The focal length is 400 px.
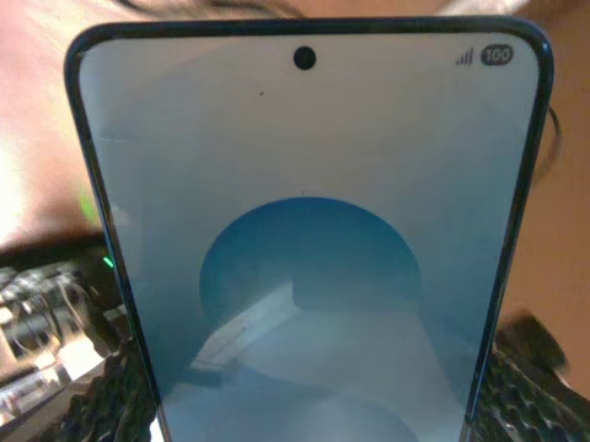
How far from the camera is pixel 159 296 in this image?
0.272 ft

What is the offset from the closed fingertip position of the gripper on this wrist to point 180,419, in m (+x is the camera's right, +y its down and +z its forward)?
(-0.032, 0.014, 0.002)

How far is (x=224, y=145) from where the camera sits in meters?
0.069

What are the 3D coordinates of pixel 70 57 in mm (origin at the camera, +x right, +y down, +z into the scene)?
(-36, -26, 66)

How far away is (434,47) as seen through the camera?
59 millimetres

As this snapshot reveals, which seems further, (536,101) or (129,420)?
(129,420)

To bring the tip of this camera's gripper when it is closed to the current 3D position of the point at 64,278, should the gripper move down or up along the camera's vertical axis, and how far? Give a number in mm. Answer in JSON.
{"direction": "down", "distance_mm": 32}

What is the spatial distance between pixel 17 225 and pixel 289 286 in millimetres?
384

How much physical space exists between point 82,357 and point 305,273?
0.481 m

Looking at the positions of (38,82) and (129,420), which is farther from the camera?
(38,82)

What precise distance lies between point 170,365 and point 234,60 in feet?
0.216

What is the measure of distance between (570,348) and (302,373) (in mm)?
873

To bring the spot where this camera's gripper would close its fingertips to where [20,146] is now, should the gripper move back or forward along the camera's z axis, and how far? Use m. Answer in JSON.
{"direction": "forward", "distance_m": 0.176}

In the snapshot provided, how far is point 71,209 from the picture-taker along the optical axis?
399mm

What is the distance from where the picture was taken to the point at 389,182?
2.72 inches

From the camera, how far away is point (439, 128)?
0.211 feet

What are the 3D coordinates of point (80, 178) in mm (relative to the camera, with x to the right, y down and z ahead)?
(-183, -36, 351)

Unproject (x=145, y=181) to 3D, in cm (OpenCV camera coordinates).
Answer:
(-2.7, -0.7, 7.3)

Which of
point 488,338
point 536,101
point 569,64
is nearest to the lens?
point 536,101

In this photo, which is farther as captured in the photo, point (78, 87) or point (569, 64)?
point (569, 64)

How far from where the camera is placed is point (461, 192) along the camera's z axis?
69 millimetres

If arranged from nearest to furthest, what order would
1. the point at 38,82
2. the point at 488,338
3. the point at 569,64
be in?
the point at 488,338 < the point at 38,82 < the point at 569,64

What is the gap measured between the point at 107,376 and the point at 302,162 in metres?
0.055

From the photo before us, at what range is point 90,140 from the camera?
7.1 cm

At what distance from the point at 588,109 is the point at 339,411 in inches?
33.39

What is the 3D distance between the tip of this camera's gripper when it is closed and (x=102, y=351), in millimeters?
457

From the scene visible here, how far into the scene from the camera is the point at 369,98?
0.064 meters
